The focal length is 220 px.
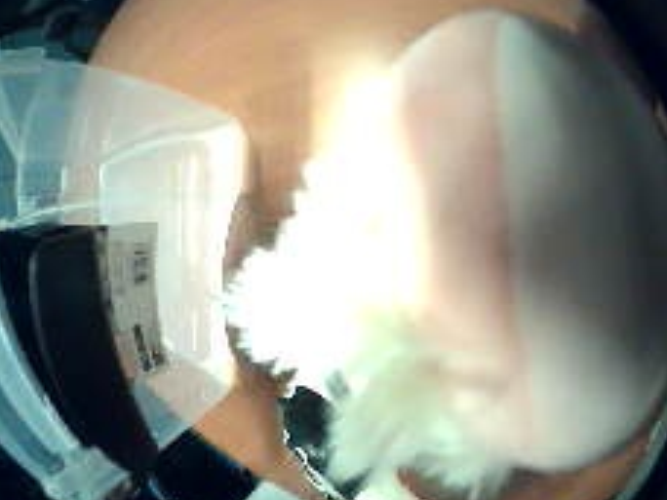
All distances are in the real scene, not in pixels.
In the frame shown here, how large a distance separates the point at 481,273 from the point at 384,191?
0.062 m

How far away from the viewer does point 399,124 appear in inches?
4.03

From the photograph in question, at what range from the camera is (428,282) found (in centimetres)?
10.7

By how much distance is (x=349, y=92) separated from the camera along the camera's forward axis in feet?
0.354

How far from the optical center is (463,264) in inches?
3.96

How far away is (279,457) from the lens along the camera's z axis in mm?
174

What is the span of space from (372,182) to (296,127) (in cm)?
5.7

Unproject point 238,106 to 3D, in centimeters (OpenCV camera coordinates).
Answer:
(-6.4, -10.6, 13.4)

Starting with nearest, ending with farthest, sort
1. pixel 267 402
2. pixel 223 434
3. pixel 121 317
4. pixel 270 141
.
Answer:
pixel 121 317
pixel 270 141
pixel 267 402
pixel 223 434

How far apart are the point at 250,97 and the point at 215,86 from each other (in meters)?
0.047

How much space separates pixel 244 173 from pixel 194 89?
0.114m

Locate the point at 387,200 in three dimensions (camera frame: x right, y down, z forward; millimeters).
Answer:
(27, -25, 110)

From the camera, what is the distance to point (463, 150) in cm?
9.4

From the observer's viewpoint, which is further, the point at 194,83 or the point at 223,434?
the point at 223,434

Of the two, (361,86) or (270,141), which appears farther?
(270,141)

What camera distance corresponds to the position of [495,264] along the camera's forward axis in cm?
9.5

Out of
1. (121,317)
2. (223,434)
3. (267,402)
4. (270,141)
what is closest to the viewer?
(121,317)

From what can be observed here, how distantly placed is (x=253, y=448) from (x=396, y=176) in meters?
0.316

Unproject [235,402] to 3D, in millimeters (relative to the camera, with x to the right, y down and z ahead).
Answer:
(-99, 161, 183)

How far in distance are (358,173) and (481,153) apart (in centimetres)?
6.2

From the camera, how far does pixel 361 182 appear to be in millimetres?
114

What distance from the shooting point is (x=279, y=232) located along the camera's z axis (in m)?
0.136
